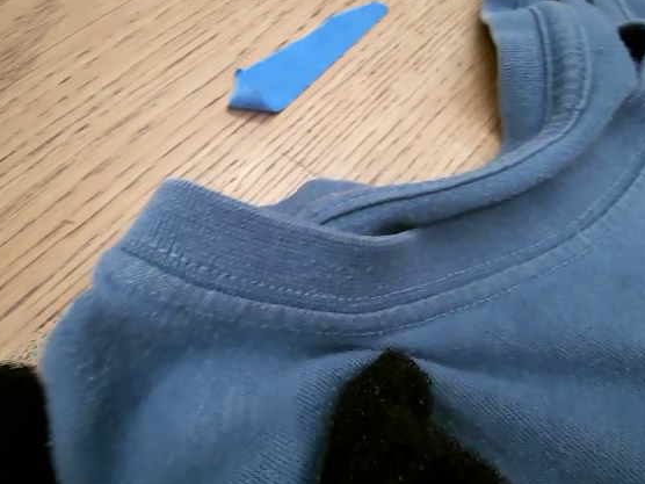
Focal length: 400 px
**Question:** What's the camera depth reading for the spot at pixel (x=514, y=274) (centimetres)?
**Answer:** 8.2

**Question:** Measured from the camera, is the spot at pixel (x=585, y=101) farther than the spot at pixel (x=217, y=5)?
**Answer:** no

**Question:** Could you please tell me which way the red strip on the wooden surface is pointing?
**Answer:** The strip on the wooden surface is actually blue, not red, and it lies diagonally with one end toward the upper right.

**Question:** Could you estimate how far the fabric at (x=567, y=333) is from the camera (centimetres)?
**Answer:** 7.5

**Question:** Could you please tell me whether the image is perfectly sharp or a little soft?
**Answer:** A little soft and grainy

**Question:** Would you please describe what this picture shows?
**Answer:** A blue knit garment with a ribbed neckline lies on a light wood-grain surface near a small blue strip, with dark fuzzy-looking shapes at the bottom and left edges.

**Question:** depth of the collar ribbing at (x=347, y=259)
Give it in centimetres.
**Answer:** 7.5

